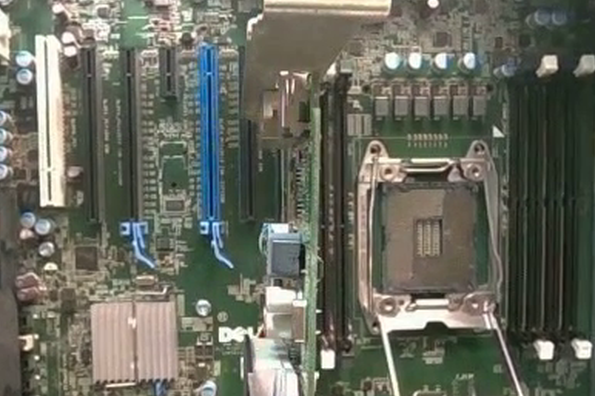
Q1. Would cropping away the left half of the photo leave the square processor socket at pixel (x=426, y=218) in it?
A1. Yes

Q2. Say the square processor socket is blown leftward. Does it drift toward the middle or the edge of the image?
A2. The middle

